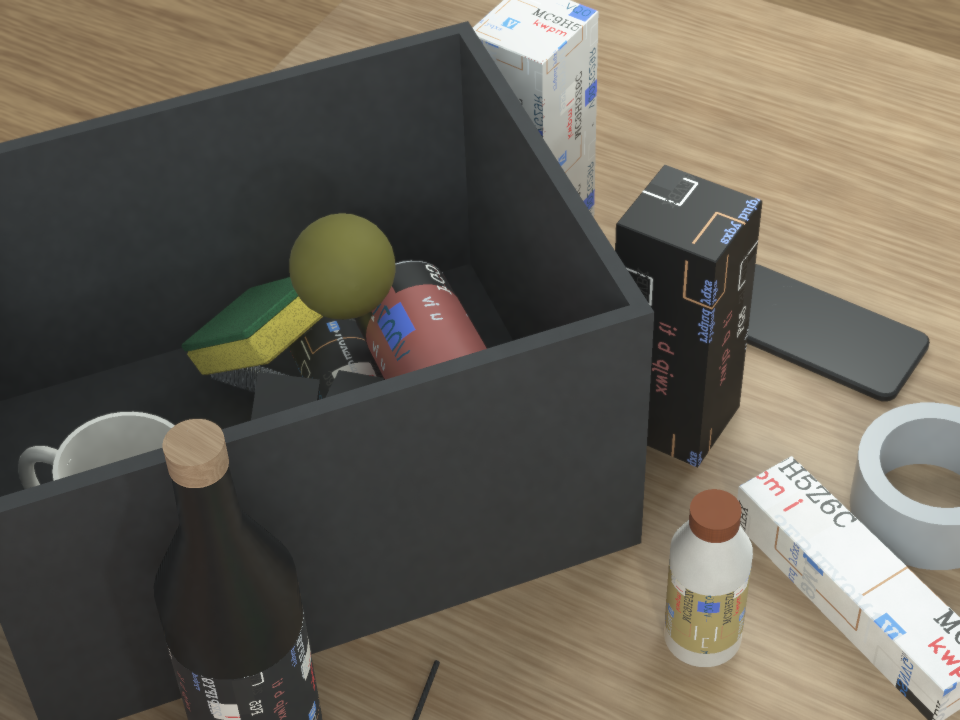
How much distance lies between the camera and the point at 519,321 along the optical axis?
1.301 metres

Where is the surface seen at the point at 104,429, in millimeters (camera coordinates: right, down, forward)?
(-235, 43, 1138)

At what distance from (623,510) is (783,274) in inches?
11.49

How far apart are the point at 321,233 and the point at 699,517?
0.947 ft

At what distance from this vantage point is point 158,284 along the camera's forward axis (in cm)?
128.8

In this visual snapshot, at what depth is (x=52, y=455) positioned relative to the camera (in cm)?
112.7

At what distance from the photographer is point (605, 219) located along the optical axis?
1423 millimetres

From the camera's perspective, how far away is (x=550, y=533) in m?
1.163

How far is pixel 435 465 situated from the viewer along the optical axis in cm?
107.1

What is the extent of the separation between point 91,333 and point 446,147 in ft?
0.936

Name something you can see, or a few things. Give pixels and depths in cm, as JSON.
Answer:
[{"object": "box", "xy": [692, 303], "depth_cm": 114.2}, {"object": "phone", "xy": [832, 336], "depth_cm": 132.0}]

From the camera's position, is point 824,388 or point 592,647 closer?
point 592,647

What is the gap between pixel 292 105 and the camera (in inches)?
48.07

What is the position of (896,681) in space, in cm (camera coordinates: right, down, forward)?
(25.7, 19.8, 112.3)

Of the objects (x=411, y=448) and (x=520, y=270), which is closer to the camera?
(x=411, y=448)

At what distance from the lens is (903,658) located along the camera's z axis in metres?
1.103

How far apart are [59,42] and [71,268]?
1.797m

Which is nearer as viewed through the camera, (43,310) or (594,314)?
(594,314)
